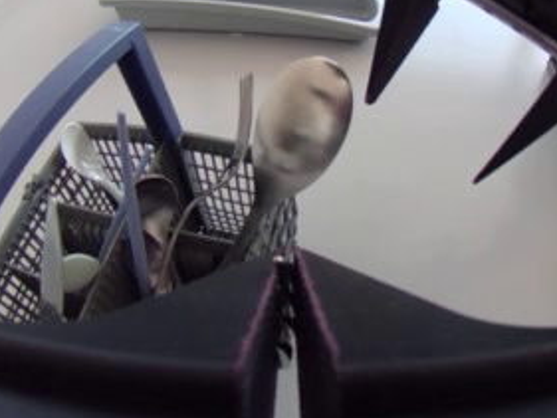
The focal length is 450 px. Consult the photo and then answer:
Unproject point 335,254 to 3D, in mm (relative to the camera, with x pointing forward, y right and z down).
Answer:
(352, 45, 36)

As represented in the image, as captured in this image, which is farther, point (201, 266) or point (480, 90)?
point (480, 90)

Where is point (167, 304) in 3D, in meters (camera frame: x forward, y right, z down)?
(0.068, -0.017, 0.015)

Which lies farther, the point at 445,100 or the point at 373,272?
the point at 445,100

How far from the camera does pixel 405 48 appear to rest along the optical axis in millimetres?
239

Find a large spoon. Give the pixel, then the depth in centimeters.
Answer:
[304, 125], 19.0 centimeters

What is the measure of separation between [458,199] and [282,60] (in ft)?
0.827

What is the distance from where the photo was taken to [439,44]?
496 mm

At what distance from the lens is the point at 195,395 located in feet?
0.135

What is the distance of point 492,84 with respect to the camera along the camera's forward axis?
1.485ft

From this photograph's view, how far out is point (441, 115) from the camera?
428 millimetres

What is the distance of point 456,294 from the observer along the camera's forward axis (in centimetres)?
32.4

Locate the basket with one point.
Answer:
[14,294]

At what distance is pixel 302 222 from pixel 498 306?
17.3 cm

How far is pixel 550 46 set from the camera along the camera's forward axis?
0.637ft

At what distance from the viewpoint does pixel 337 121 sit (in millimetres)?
195

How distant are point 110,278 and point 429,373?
21.8 centimetres

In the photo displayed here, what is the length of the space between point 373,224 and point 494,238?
0.105 m
